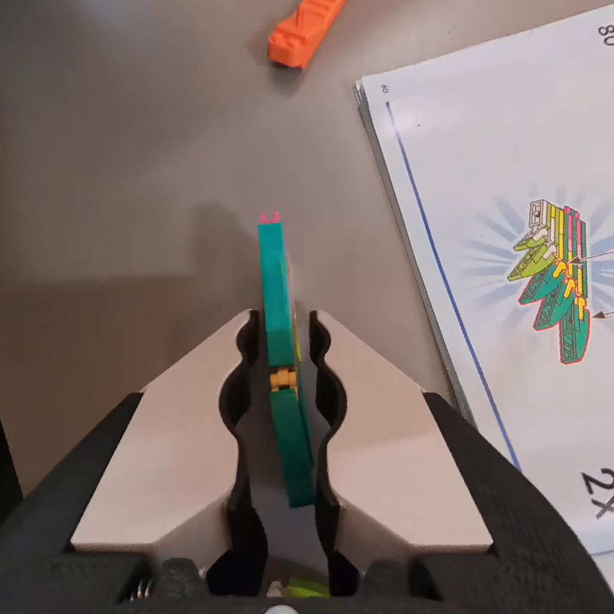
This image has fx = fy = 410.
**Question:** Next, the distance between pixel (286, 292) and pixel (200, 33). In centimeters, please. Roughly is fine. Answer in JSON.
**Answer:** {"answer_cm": 15}

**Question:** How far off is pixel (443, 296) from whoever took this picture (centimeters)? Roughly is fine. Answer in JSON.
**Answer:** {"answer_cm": 16}

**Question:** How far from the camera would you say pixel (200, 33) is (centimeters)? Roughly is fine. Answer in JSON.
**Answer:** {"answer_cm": 21}

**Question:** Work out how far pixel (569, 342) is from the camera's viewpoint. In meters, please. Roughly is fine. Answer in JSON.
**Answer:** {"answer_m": 0.15}

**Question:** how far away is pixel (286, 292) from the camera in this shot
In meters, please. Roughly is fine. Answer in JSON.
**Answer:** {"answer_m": 0.13}

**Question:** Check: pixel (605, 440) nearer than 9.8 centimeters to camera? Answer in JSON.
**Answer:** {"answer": false}

